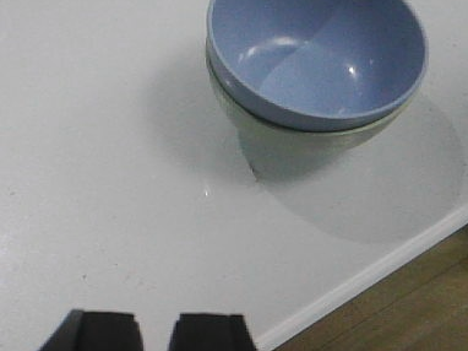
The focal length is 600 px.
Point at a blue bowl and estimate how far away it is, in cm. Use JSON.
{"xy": [319, 48], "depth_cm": 42.1}
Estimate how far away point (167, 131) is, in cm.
41.6
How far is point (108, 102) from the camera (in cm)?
43.1
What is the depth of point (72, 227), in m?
0.38
